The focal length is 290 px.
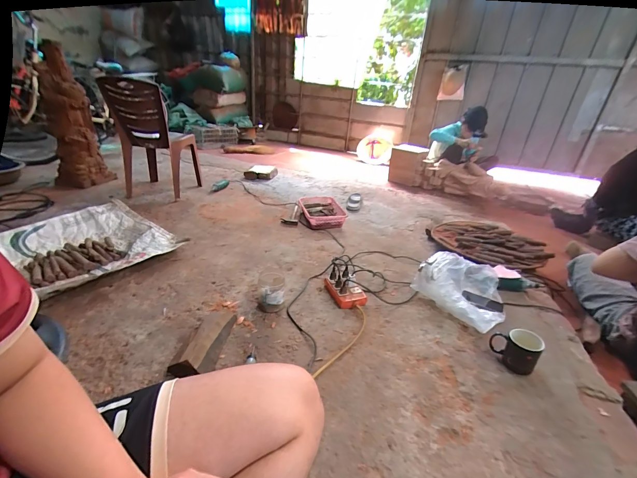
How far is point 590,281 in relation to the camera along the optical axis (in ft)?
3.54

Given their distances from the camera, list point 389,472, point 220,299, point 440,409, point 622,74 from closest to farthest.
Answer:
point 389,472
point 440,409
point 220,299
point 622,74

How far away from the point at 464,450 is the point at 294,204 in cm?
136.5

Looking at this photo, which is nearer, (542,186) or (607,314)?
(607,314)

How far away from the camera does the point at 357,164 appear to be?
2.82 meters

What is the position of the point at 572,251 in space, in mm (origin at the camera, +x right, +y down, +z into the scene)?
(1232, 59, 1417)

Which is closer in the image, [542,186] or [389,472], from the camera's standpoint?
[389,472]

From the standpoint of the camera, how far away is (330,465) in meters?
0.60

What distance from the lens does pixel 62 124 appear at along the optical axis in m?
1.36

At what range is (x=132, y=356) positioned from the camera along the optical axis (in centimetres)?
76.5

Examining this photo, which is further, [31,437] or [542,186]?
[542,186]

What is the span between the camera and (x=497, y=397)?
738 millimetres

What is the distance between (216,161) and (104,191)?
2.564 ft

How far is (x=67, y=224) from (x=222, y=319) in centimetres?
80.2

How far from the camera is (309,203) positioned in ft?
5.62

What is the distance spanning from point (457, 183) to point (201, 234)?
5.803 feet

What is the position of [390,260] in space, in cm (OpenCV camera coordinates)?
(32.9, 9.8, 133.4)

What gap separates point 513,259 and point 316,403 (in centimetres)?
109.9

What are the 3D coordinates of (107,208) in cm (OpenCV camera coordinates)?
(-88.3, -12.9, 122.5)

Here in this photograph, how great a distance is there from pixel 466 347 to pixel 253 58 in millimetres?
2197

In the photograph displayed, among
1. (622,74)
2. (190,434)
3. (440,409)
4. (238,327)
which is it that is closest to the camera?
(190,434)

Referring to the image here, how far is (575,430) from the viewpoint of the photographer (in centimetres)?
65.6

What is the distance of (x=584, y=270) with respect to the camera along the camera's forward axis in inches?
44.23
